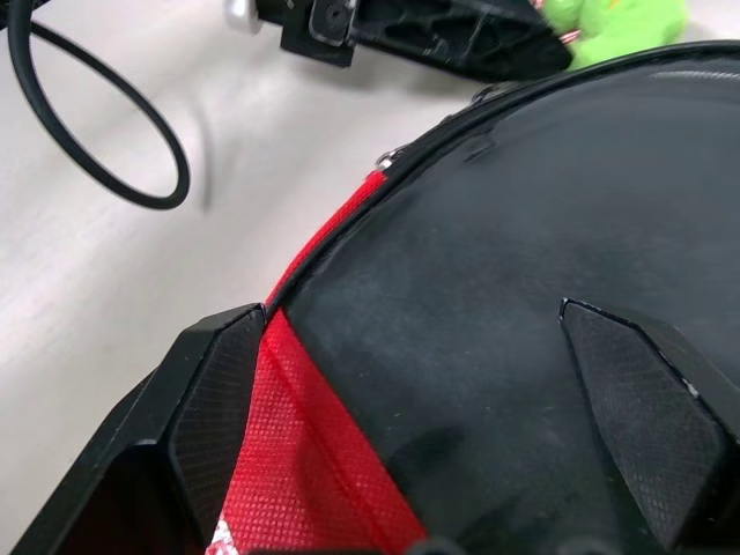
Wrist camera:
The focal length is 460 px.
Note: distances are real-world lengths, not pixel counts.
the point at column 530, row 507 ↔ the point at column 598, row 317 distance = 0.039 metres
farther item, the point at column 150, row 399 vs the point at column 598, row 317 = The point at column 598, row 317
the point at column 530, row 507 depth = 0.088 metres
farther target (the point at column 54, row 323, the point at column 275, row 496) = The point at column 54, row 323
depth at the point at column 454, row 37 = 0.159 metres
